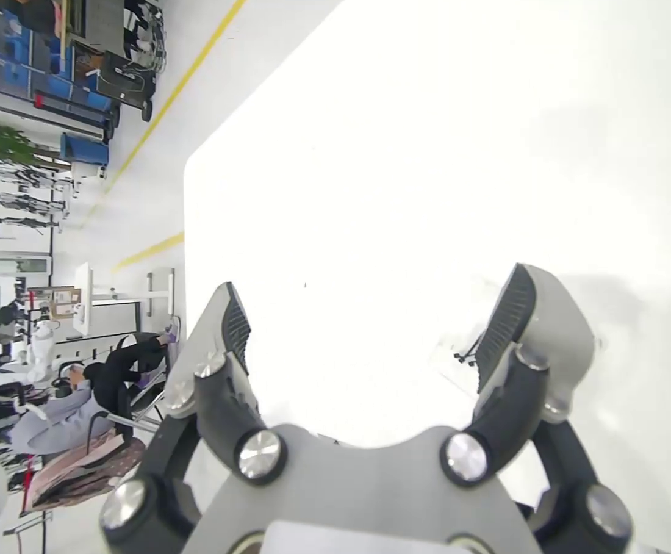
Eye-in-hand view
proximity winner the point at <493, 389> vs the point at <209, 179>:
The point at <493, 389>
depth to the point at <166, 78>:
282.9 centimetres
the point at <267, 55> depth (from camera):
166.5 centimetres
sensor-to-point at <341, 79> distance:
35.5 centimetres
the point at <321, 305> z-depth:
39.9 centimetres
the point at <624, 194> distance from lens:
16.7 centimetres
the point at <341, 79> → the point at <209, 179> length:
42.3 centimetres
